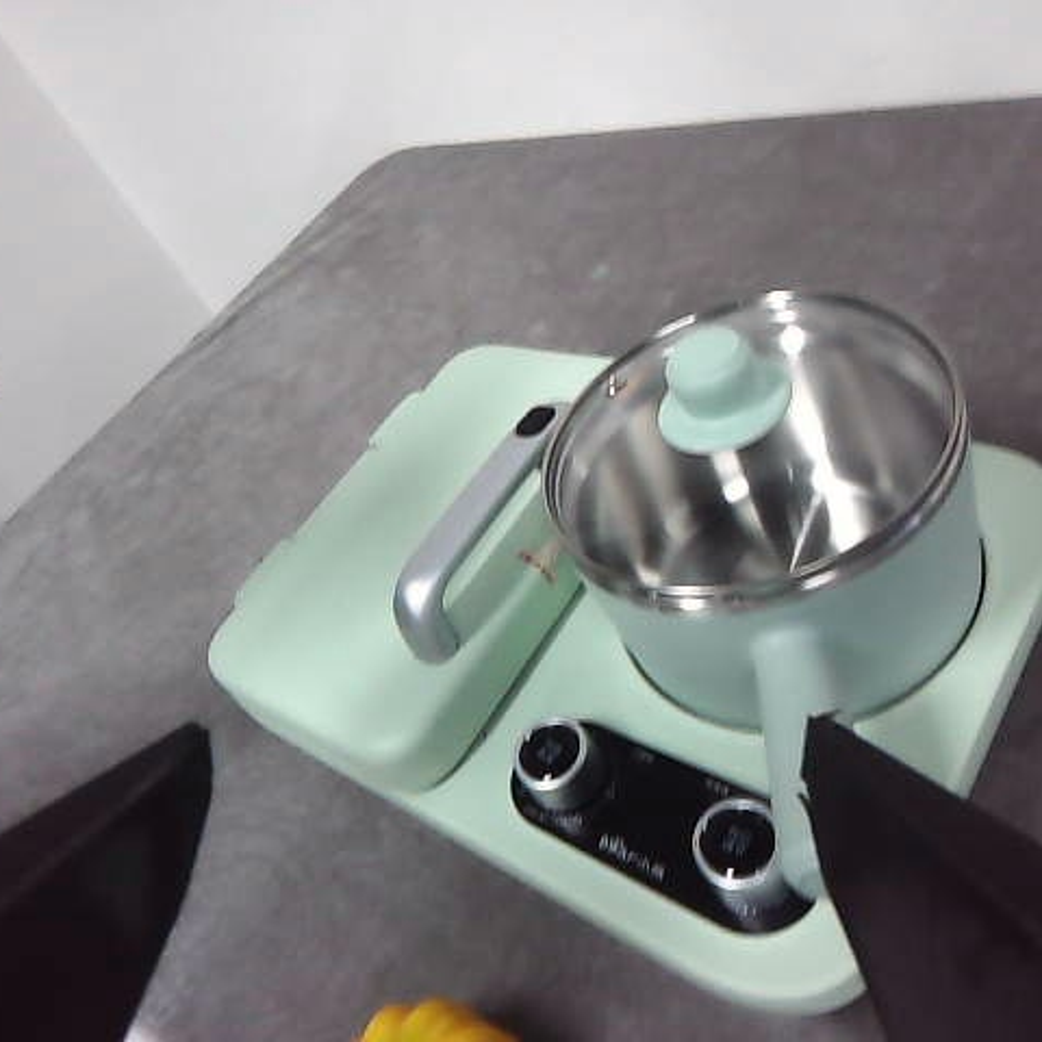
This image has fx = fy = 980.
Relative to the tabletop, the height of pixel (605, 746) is 5.7 centimeters.
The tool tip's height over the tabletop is 30.0 centimeters.
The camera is 40.0 centimeters above the tabletop.
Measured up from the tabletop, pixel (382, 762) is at 7.9 centimeters.
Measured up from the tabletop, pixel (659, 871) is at 5.6 centimeters.
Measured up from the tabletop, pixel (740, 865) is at 7.2 centimeters.
